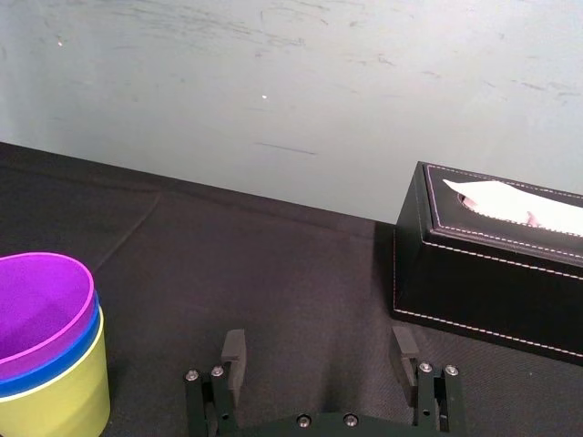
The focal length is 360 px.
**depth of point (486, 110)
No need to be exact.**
Roughly 57 centimetres

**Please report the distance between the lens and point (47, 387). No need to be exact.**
Roughly 15 centimetres

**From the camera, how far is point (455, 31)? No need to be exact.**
Roughly 52 centimetres

